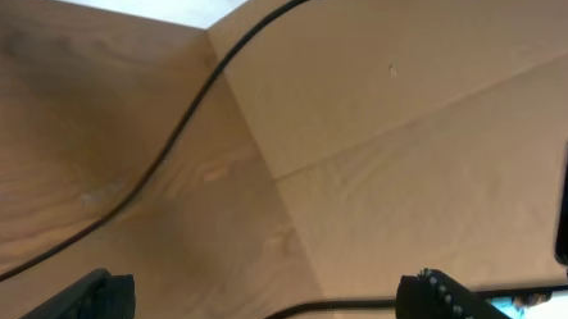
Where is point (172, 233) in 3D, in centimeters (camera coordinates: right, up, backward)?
(-17.5, -11.6, -65.1)

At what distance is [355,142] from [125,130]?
1.628ft

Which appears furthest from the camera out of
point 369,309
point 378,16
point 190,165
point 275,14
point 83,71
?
point 369,309

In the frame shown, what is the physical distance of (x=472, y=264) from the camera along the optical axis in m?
0.89

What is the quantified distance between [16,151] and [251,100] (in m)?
0.59

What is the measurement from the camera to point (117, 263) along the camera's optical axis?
54.1 cm

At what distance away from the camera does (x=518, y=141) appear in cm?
80.3

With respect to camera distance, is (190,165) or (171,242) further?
(190,165)

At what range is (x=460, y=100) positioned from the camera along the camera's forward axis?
826mm

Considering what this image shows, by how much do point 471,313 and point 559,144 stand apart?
850 millimetres

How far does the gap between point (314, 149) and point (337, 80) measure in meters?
0.17

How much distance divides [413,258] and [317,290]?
237 mm

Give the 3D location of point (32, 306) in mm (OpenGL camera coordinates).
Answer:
(-263, -154, -428)

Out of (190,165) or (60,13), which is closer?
(60,13)

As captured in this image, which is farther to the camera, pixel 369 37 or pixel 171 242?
pixel 369 37

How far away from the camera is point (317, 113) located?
0.95m

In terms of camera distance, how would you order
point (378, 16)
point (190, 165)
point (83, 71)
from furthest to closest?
point (378, 16) → point (190, 165) → point (83, 71)

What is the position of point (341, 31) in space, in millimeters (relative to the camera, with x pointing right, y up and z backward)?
(123, 274, -887)

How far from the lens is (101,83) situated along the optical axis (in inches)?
24.97

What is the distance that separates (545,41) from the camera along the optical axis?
75.0cm

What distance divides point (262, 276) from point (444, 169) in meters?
0.43

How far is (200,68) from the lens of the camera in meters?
0.92

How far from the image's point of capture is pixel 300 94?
3.122ft
